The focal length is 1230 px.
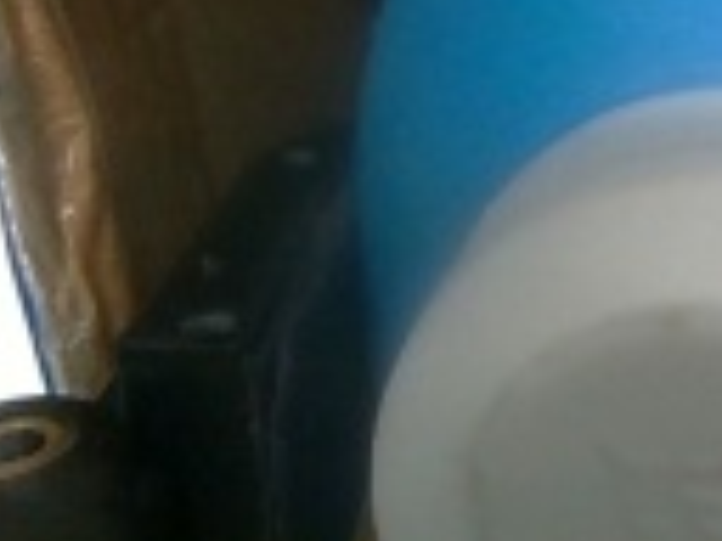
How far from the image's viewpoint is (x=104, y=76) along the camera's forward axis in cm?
9.2

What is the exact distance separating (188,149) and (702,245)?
1.54 inches

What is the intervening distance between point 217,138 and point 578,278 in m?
0.037

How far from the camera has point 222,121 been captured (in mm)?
90

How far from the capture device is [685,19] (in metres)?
0.068

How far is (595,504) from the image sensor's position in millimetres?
61

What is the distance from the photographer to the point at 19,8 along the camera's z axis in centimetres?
8.4

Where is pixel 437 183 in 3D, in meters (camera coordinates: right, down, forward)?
(0.005, -0.006, 0.079)

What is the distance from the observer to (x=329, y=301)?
0.271 feet

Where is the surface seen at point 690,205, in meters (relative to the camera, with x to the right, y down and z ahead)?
(0.016, -0.003, 0.059)

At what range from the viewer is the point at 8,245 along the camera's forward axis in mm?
90

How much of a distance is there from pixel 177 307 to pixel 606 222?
2.8cm

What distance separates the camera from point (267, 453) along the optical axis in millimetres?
75

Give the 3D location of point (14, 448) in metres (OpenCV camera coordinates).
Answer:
(-0.020, 0.010, 0.078)

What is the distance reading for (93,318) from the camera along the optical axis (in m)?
0.076

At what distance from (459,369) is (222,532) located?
0.023 meters
